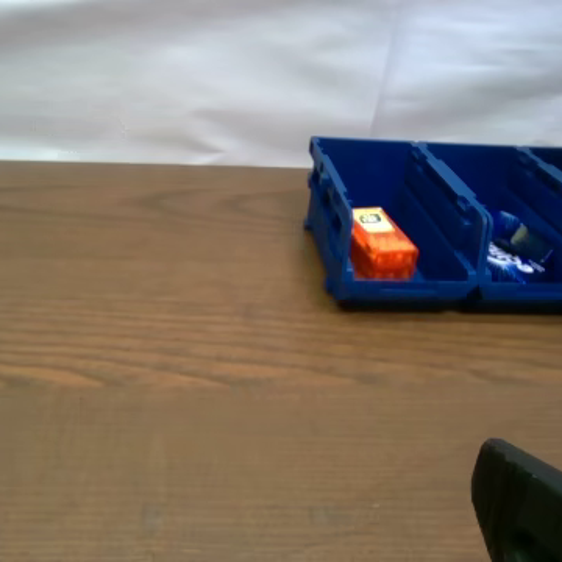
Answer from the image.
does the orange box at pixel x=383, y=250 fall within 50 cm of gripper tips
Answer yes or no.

Yes

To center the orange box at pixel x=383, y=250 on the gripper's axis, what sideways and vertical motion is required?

Right 10.3 cm, down 7.2 cm

